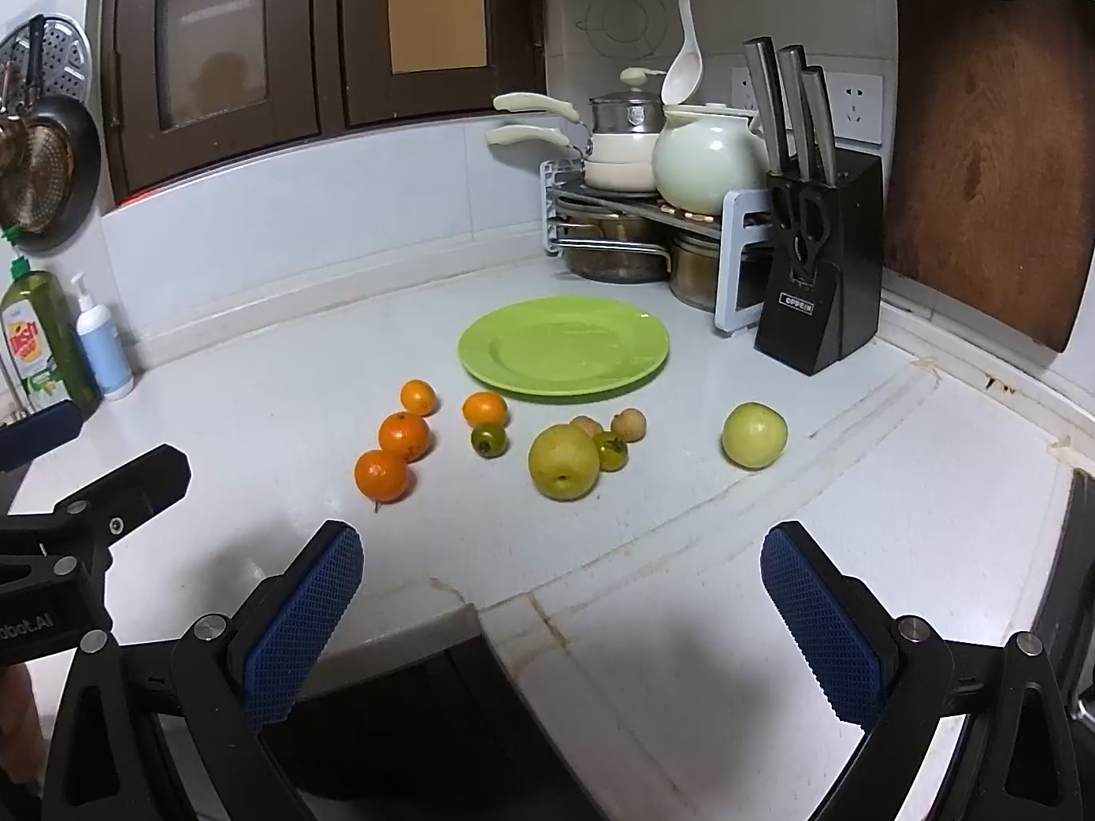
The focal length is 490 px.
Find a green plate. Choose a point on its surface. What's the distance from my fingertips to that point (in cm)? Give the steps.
Where the fingertips would meet: at (566, 511), depth ≈ 12.9 cm
Green plate: at (562, 343), depth ≈ 53.5 cm
Ahead = object depth - fingertip depth = 53.5 - 12.9 = 40.6 cm
Right of the fingertips ≈ -0.1 cm
Down from the fingertips ≈ -7.4 cm
Total distance = √(ahead² + right² + down²) = √(40.6² + (-0.1)² + (-7.4)²) = 41.3 cm
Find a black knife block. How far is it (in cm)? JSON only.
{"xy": [820, 311], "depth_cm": 43.8}
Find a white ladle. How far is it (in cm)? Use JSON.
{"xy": [684, 76], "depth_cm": 56.0}
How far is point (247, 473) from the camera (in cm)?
36.2
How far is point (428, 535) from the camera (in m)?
0.309
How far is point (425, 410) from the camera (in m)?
0.426
